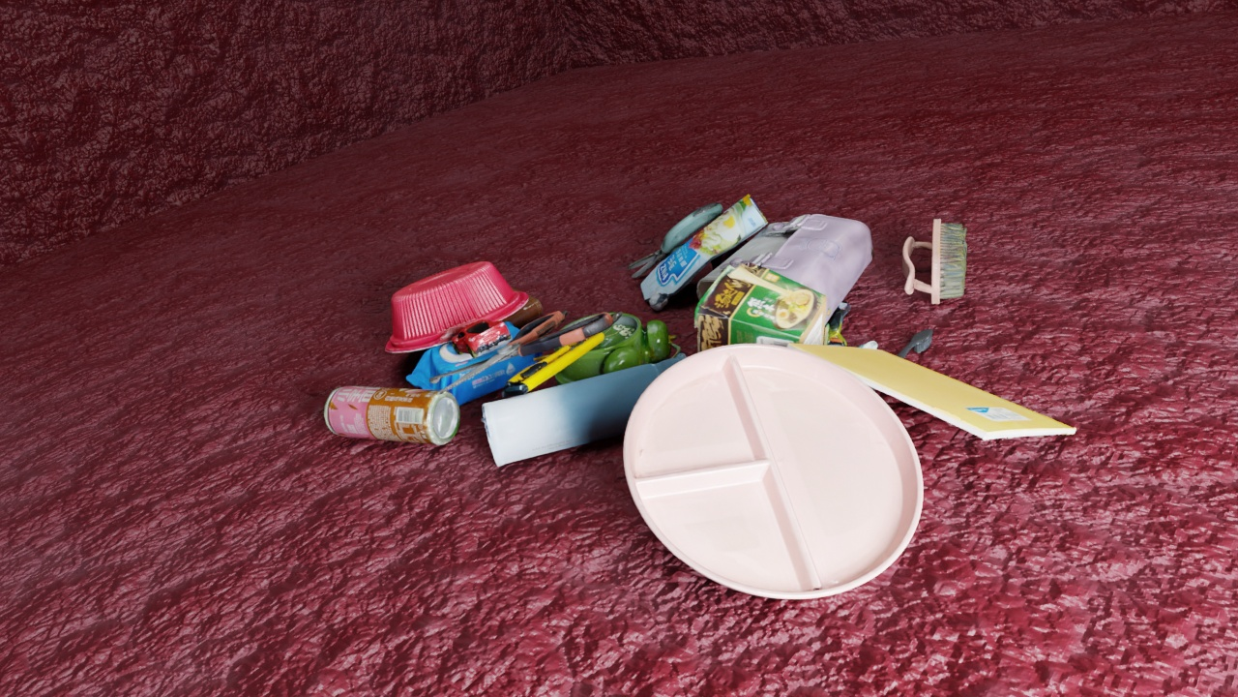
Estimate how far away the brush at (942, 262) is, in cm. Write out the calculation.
Opposite edges: (935, 218), (935, 304)
Physical size across the line of sight ≈ 10.0 cm
Size in pixels = 304 − 218 = 86 px
Focal length ≈ 890 px
Depth = focal length × physical size ÷ size in pixels = 890 × 10.0 ÷ 86 = 103.5 cm
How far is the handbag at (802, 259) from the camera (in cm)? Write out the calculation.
Opposite edges: (697, 292), (870, 230)
Physical size across the line of sight ≈ 21.5 cm
Size in pixels = √((870 − 697)² + (292 − 230)²) = 184 px
Depth = focal length × physical size ÷ size in pixels = 890 × 21.5 ÷ 184 = 104.0 cm
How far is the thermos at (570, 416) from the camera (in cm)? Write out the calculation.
Opposite edges: (481, 408), (682, 357)
Physical size across the line of sight ≈ 20.5 cm
Size in pixels = √((682 − 481)² + (408 − 357)²) = 207 px
Depth = focal length × physical size ÷ size in pixels = 890 × 20.5 ÷ 207 = 88.1 cm
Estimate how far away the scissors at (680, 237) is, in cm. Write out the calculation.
Opposite edges: (631, 276), (721, 204)
Physical size across the line of sight ≈ 16.1 cm
Size in pixels = √((721 − 631)² + (276 − 204)²) = 115 px
Depth = focal length × physical size ÷ size in pixels = 890 × 16.1 ÷ 115 = 124.6 cm
